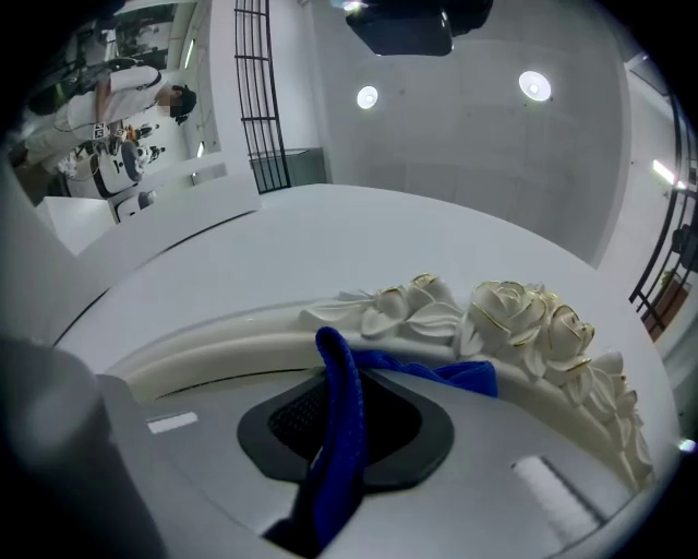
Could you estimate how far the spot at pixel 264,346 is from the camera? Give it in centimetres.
10.6
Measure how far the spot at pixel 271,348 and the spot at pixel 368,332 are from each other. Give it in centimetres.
6.9
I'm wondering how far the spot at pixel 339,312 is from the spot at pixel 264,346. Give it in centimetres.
6.0
